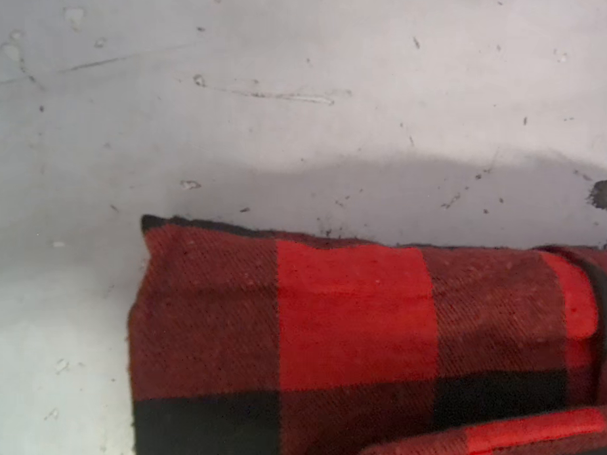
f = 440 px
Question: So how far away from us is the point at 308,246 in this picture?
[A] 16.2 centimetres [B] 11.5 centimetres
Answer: B

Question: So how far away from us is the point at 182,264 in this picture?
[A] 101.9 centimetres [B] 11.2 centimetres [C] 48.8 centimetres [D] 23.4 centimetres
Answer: B

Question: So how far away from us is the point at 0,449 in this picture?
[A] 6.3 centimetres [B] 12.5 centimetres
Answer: B

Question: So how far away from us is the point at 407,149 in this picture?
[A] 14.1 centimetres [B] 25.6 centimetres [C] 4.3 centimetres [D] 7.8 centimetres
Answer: A

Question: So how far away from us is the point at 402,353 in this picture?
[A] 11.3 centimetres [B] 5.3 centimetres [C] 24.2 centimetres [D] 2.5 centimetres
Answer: A

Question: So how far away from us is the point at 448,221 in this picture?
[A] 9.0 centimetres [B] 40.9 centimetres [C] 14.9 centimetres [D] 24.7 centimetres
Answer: C

